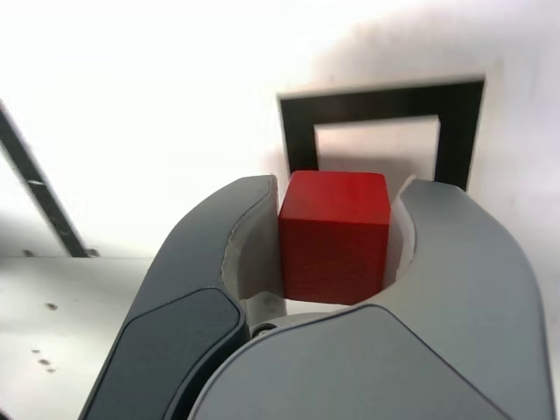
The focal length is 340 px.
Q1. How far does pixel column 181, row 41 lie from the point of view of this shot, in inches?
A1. It's roughly 6.6 in from the lens.

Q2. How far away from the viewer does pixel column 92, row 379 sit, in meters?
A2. 0.390 m.

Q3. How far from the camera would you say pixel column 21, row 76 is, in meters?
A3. Close to 0.194 m.

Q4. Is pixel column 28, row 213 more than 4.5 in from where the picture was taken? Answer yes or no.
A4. Yes

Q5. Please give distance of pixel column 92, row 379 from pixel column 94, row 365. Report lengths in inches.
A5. Approximately 1.4 in.

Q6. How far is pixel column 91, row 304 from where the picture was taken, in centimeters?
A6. It's roughly 30.7 cm from the lens.

